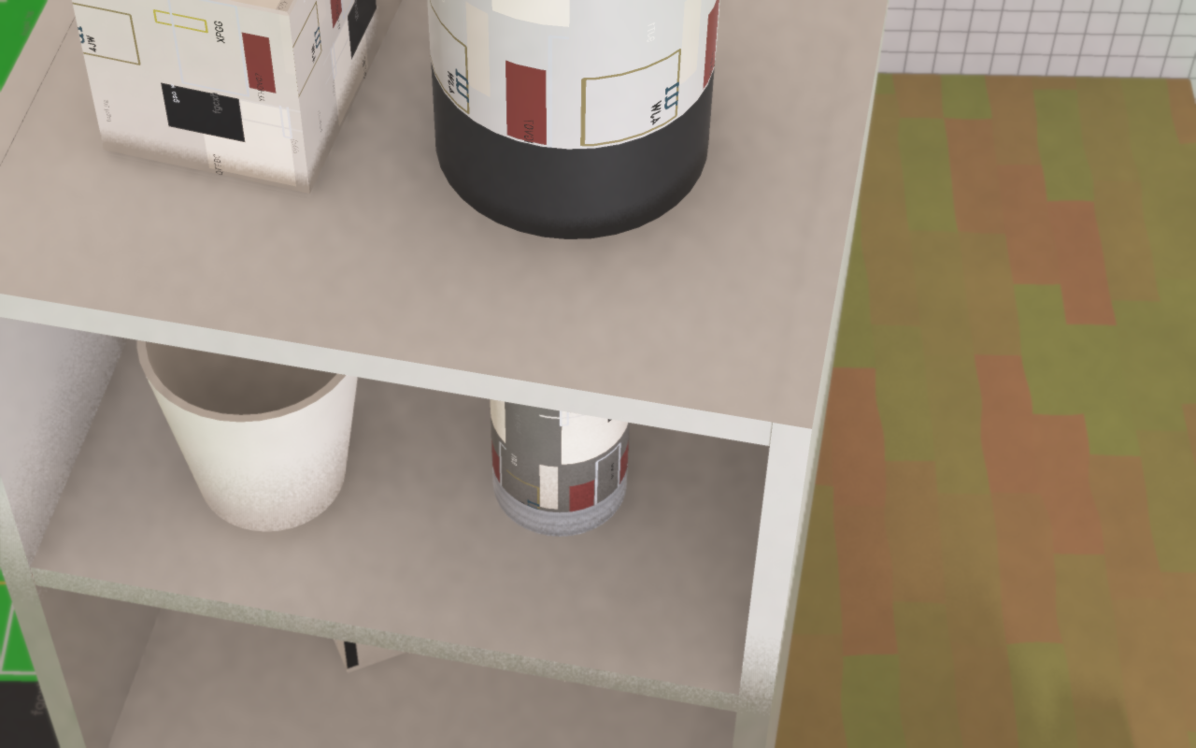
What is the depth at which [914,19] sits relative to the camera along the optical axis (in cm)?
162.0

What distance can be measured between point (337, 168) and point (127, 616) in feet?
0.952

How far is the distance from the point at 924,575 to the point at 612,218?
2.385 ft

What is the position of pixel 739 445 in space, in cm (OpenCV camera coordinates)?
(5.3, 2.7, 85.7)

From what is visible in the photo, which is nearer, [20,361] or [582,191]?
[582,191]

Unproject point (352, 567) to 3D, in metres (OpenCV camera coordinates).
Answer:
(-0.087, 0.069, 0.820)

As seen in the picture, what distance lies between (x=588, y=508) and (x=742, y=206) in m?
0.147

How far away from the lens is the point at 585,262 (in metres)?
0.708

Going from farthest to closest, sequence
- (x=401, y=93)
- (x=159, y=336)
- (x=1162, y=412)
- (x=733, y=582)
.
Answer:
1. (x=1162, y=412)
2. (x=733, y=582)
3. (x=401, y=93)
4. (x=159, y=336)

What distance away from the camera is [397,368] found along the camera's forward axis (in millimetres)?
686

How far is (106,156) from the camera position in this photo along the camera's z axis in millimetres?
732

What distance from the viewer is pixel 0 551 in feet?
2.664

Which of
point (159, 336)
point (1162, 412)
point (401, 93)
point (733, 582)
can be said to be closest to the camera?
point (159, 336)

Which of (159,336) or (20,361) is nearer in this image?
(159,336)

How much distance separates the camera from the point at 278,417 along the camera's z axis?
76.1 centimetres

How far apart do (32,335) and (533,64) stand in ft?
0.742

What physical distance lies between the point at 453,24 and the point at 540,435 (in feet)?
0.560

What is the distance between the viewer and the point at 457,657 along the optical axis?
2.649 feet

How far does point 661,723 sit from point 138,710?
0.217 meters

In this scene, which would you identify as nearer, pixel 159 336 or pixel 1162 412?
pixel 159 336

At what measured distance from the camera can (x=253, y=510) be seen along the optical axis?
2.674 feet

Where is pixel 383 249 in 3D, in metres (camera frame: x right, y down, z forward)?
(-0.066, -0.038, 0.710)

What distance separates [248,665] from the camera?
3.188 feet
